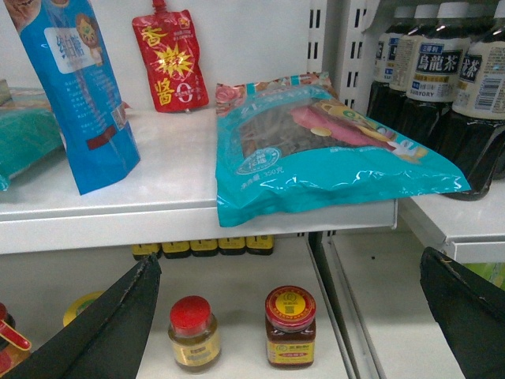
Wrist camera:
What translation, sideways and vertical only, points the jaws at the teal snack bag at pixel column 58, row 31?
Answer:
The planar move that aligns the end effector with the teal snack bag at pixel column 58, row 31 is 16.8 cm to the left and 5.8 cm up.
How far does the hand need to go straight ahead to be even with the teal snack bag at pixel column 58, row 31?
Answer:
The forward offset of the teal snack bag at pixel column 58, row 31 from the gripper's fingertips along the approach axis is 21.4 cm.
